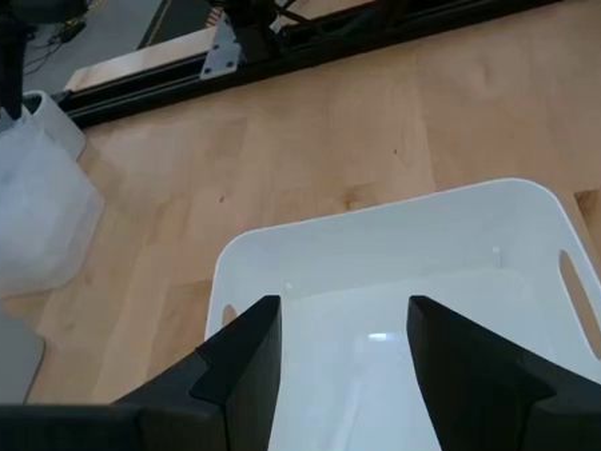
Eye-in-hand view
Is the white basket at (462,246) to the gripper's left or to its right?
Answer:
Relative to the gripper, the white basket at (462,246) is on the right.
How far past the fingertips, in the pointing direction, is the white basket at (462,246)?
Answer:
Depth-wise, along the approach, the white basket at (462,246) lies in front of the fingers by 165 mm.
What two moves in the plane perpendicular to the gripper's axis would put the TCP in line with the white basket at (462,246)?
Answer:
The alignment correction needed for the white basket at (462,246) in the gripper's frame is 91 mm to the right and 41 mm down.
